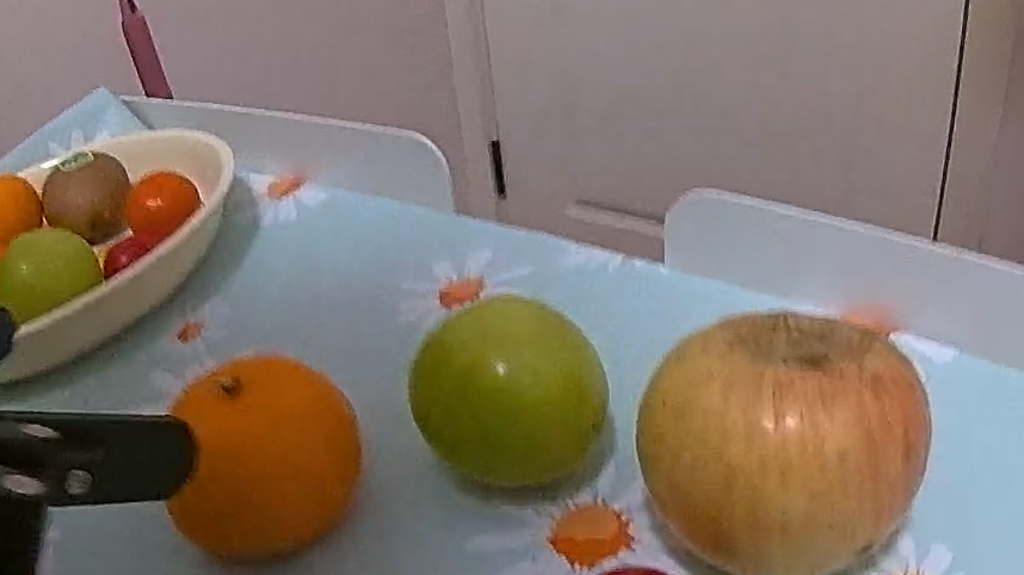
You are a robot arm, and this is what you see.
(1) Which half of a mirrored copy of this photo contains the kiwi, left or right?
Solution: Right.
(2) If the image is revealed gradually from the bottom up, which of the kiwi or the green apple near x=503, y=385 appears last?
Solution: The kiwi.
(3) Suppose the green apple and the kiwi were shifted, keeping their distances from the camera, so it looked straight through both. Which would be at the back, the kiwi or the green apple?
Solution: The kiwi.
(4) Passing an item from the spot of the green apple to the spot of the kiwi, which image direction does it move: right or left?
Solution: Left.
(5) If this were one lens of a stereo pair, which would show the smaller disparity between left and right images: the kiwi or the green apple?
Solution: The kiwi.
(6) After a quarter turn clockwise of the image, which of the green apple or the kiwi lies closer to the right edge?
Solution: The kiwi.
